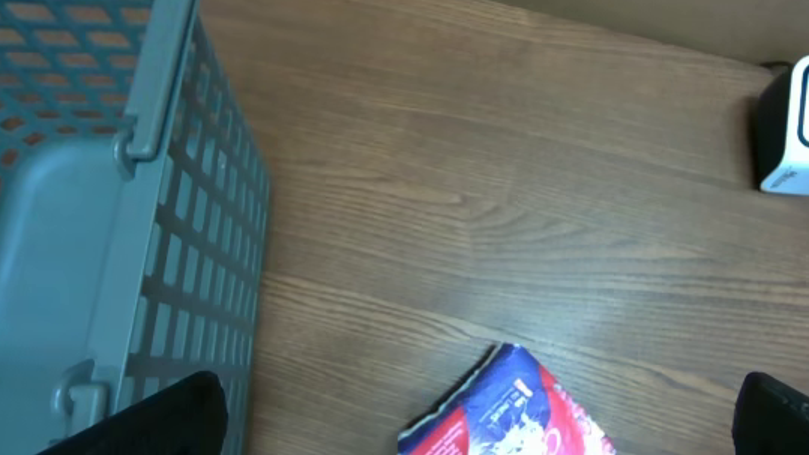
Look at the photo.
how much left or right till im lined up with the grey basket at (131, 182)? Best guess: 14.7 cm left.
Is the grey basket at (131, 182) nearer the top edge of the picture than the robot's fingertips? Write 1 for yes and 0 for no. 1.
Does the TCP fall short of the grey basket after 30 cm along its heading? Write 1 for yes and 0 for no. 0
